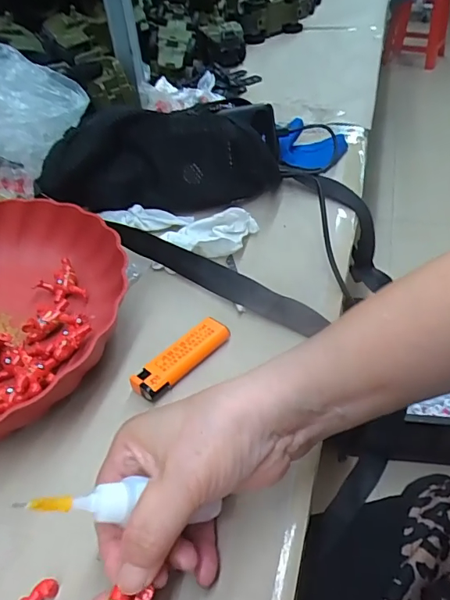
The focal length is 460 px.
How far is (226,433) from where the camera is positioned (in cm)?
21.7

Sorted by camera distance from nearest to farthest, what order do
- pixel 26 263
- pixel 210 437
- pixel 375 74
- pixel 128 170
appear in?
1. pixel 210 437
2. pixel 26 263
3. pixel 128 170
4. pixel 375 74

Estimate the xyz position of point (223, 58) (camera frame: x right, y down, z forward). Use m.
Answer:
(-0.002, -0.489, 0.937)

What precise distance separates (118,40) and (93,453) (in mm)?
665

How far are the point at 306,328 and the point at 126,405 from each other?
0.484 ft

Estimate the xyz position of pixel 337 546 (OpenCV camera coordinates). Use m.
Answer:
(0.087, 0.191, 0.358)

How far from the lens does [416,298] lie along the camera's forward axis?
271mm

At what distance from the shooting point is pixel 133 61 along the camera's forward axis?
75.2cm

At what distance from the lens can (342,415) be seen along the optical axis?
0.831 feet

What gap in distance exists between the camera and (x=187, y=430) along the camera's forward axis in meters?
0.22

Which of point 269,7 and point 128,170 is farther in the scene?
point 269,7

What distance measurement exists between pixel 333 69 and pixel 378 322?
35.06 inches

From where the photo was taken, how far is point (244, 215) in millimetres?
454

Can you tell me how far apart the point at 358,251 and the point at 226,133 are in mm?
193

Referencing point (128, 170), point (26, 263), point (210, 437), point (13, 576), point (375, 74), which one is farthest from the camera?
point (375, 74)

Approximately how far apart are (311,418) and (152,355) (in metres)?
0.14

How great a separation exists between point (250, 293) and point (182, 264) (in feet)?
0.23

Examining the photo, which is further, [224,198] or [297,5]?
[297,5]

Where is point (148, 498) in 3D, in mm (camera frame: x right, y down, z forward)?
(-34, 88, 206)

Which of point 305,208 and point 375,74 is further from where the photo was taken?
point 375,74

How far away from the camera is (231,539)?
0.25m

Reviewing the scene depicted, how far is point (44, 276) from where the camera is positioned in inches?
16.68

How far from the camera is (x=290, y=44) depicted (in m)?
1.08
